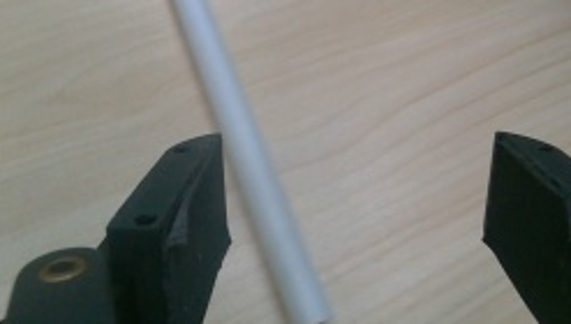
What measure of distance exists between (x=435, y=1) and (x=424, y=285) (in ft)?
0.44

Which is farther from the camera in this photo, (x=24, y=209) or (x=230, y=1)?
(x=230, y=1)

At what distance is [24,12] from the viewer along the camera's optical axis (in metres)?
0.19

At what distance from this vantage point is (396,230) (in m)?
0.17

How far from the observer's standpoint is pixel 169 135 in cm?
17.9

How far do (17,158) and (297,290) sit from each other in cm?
10.0

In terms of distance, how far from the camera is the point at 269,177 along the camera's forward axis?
6.53 inches

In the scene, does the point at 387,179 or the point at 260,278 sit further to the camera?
the point at 387,179

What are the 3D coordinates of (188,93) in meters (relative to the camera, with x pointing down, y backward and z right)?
(-0.025, -0.187, -0.036)

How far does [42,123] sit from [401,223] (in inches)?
5.02

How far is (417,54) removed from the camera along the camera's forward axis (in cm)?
21.3

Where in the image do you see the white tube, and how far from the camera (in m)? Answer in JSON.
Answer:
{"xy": [227, 98], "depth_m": 0.186}

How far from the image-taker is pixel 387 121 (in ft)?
0.64

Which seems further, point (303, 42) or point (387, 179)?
point (303, 42)

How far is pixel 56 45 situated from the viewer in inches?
7.42

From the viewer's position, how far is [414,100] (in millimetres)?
201

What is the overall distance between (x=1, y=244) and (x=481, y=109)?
17.9 centimetres

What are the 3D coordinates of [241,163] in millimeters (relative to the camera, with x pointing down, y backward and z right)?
(0, -171, -15)
